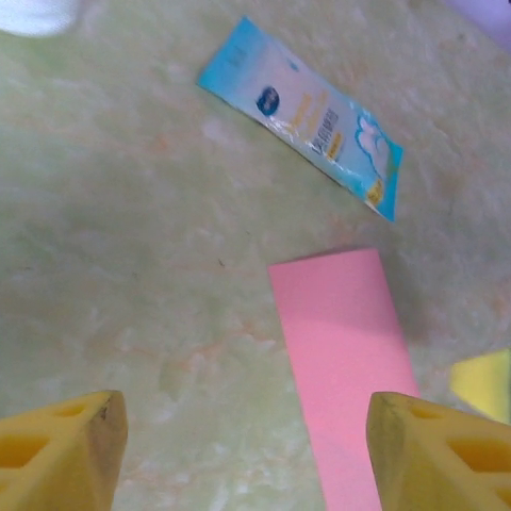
Input: What move do the gripper fingers need, in their own frame, to reach the light-blue printed packet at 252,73?
Output: 0 cm to the right / 4 cm up / 25 cm forward
Input: Does the pink paper sheet at 346,348 lie closer than 46 cm to the tips of the claw? Yes or no?
Output: Yes
